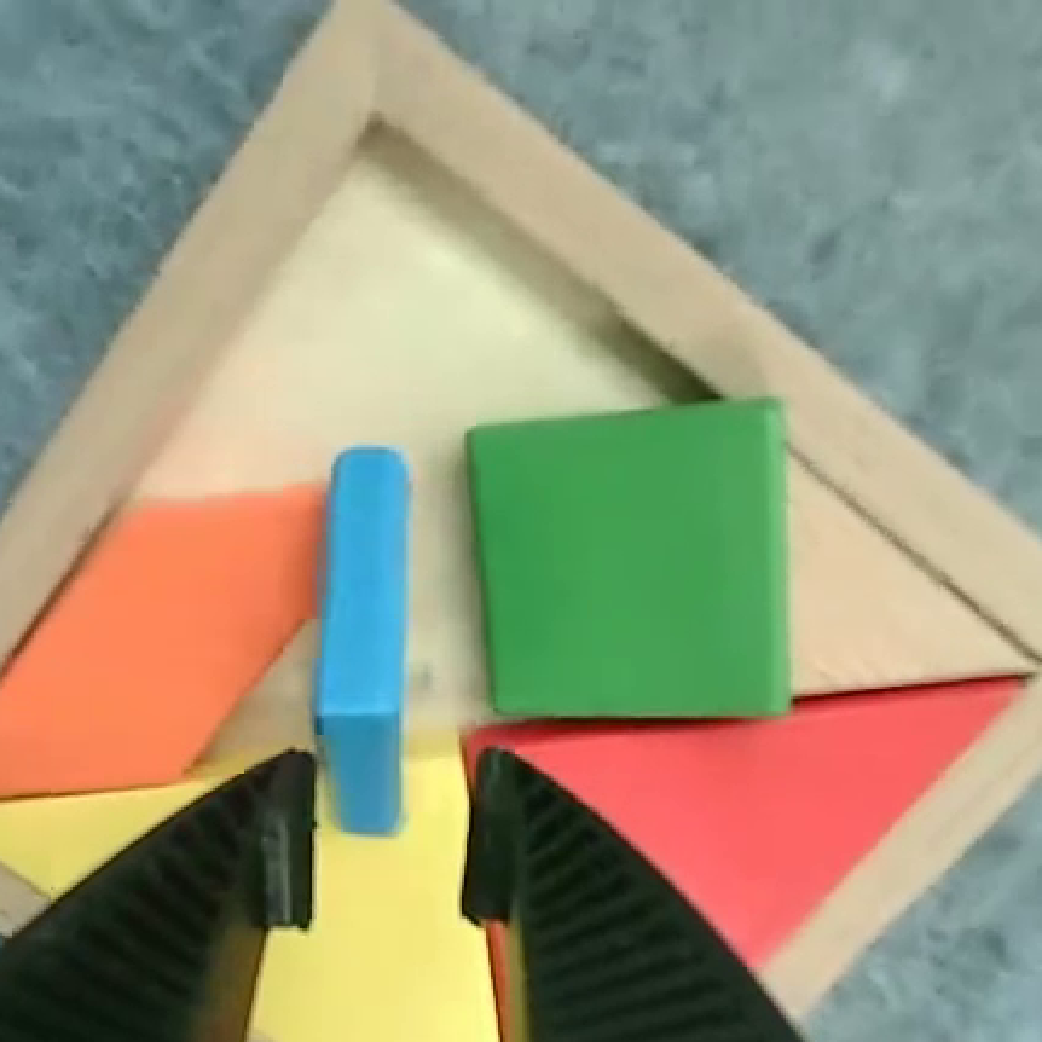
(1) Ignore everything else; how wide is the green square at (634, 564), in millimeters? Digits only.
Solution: 35
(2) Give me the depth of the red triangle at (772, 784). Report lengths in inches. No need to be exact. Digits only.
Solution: 5
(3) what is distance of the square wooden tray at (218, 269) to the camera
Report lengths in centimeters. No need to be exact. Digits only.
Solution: 13
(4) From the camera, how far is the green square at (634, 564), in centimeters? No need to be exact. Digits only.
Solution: 13
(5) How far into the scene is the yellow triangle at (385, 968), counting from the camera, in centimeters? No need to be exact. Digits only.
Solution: 14
